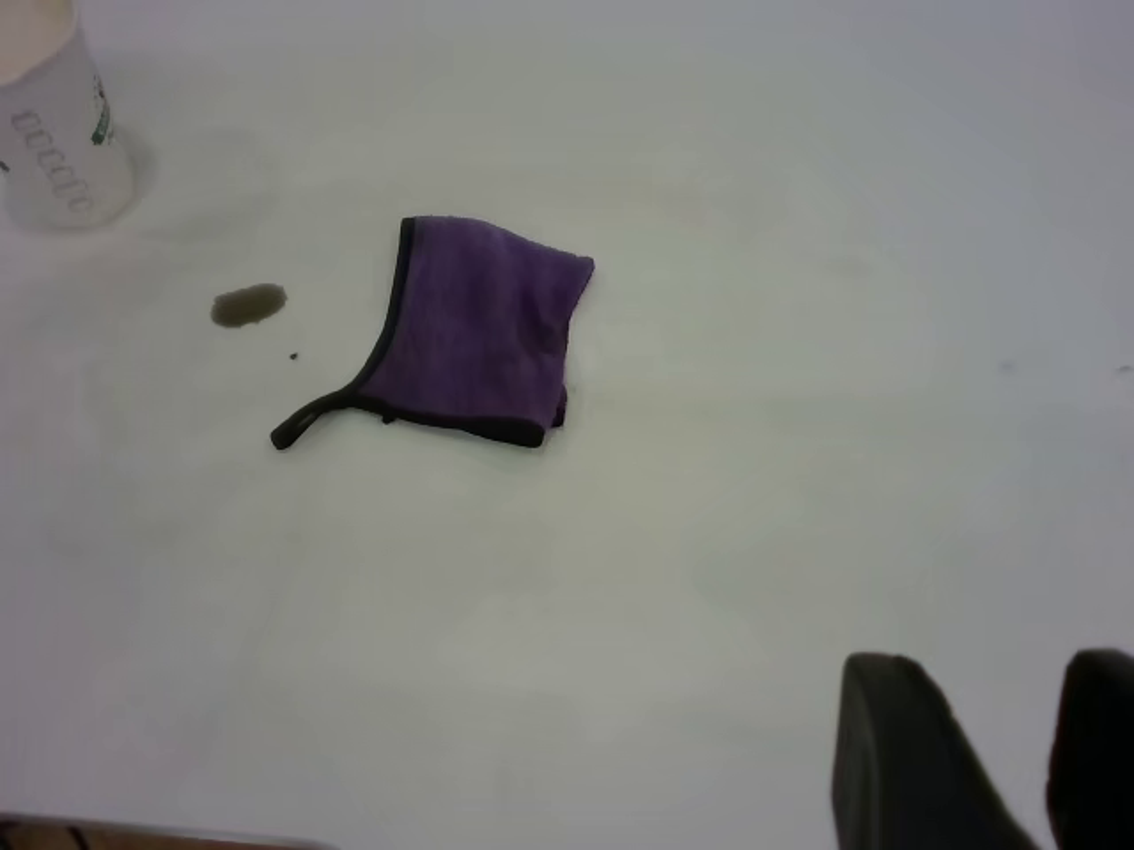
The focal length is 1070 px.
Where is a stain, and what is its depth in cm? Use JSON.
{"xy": [248, 307], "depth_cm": 59.4}
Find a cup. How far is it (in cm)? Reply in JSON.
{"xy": [54, 142], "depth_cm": 56.3}
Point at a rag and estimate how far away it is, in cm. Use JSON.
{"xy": [479, 339], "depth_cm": 56.4}
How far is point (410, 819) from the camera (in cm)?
45.3
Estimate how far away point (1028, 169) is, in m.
0.62
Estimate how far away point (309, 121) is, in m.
0.67
